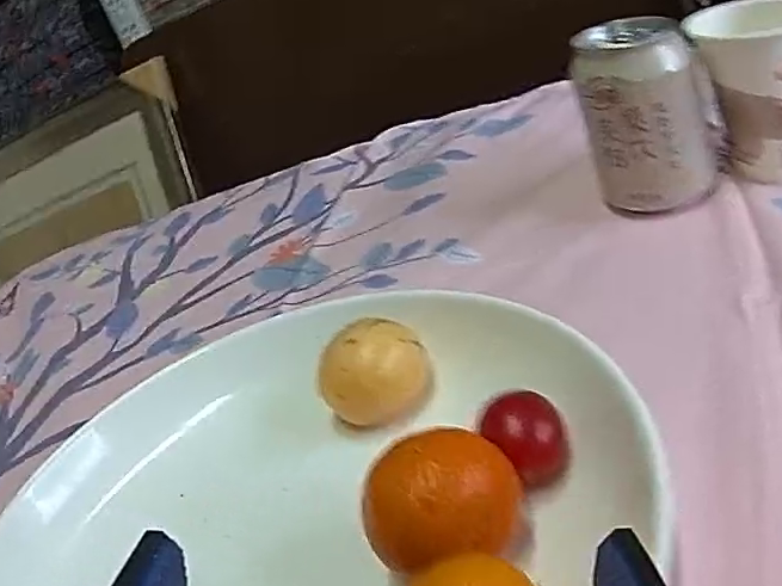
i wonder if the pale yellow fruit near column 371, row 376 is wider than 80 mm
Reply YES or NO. NO
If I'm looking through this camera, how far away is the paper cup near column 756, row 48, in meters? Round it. 0.29
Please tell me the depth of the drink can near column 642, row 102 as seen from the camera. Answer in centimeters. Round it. 32
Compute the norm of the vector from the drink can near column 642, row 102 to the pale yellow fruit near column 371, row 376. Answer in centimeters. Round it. 18
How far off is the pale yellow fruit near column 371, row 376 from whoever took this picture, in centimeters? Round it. 28
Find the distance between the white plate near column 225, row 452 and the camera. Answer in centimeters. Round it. 31
